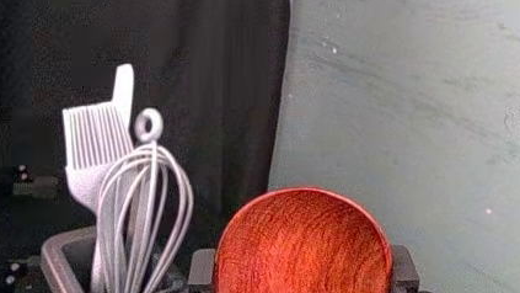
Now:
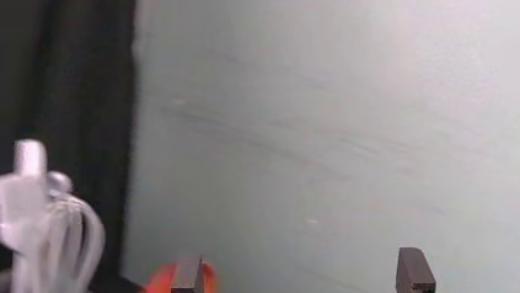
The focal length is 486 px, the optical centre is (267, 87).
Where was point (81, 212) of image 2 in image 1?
[167, 166]
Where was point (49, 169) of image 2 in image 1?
[196, 112]
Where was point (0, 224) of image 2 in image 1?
[68, 168]
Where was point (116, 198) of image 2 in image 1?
[260, 155]
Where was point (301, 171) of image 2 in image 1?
[479, 145]
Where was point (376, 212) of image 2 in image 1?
out of view
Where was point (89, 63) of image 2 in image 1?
[239, 2]
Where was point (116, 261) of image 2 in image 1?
hidden
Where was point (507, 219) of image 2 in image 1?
out of view
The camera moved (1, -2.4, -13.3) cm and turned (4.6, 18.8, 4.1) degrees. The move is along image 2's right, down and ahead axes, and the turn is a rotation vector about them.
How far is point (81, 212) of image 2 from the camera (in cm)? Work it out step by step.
In image 1: (167, 166)
Lens distortion: small
Without the rotation = (167, 166) rotated by (-4.6, -18.8, -4.1) degrees = (-13, 235)
Parallax in x = -13 − 81 = -94 px
Pixels from centre = -13 − 267 = -280 px
Depth = (focal length × move right − pixels from centre × move ahead) / parallax = (486 × 1 − (-280) × (-13.3)) / (-94) = (486 − 3724) / (-94) = -3238 / (-94) = 34.4 cm
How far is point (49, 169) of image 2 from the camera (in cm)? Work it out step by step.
In image 1: (196, 112)
Lens distortion: small
Without the rotation = (196, 112) rotated by (-4.6, -18.8, -4.1) degrees = (21, 169)
Parallax in x = 21 − 49 = -28 px
Pixels from centre = 21 − 267 = -246 px
Depth = (focal length × move right − pixels from centre × move ahead) / parallax = (486 × 1 − (-246) × (-13.3)) / (-28) = (486 − 3271.8) / (-28) = -2785.8 / (-28) = 99.5 cm
